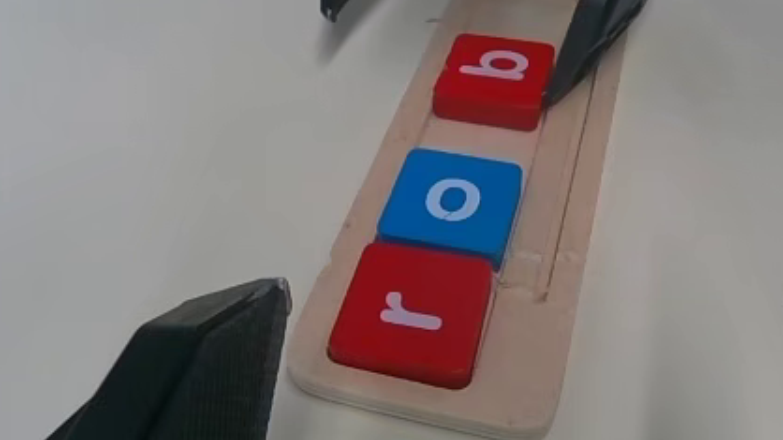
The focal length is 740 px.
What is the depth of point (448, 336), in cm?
16.1
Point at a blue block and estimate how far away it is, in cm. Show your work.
Position in the image: (454, 203)
Opposite edges: (393, 188), (513, 218)
Size in pixels = √((513 − 393)² + (218 − 188)²) = 124 px
Physical size ≈ 3.1 cm
Distance from the camera = focal length × physical size ÷ size in pixels = 740 × 3.1 ÷ 124 = 18.5 cm
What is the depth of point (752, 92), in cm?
22.9
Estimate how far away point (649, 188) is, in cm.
20.2
